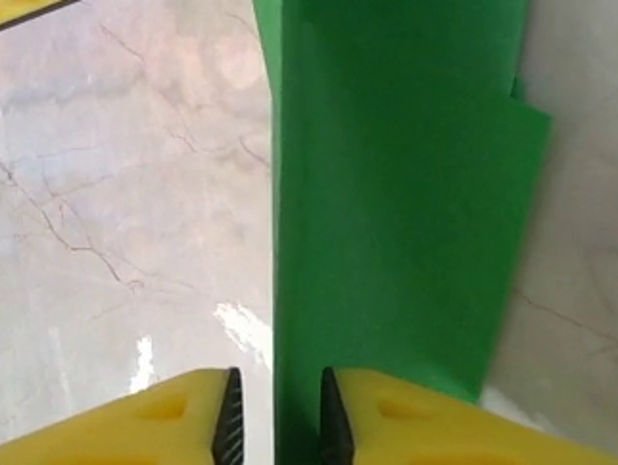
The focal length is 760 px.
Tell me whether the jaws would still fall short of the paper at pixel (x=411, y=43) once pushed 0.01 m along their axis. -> Yes
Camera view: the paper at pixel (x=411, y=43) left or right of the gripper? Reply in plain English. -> To center on the paper at pixel (x=411, y=43), the arm must translate right.
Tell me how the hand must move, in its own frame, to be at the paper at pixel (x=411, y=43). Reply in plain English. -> Measured from the fingertips in gripper coordinates, the paper at pixel (x=411, y=43) lies 0.016 m to the right, 0.039 m up and 0.023 m forward.
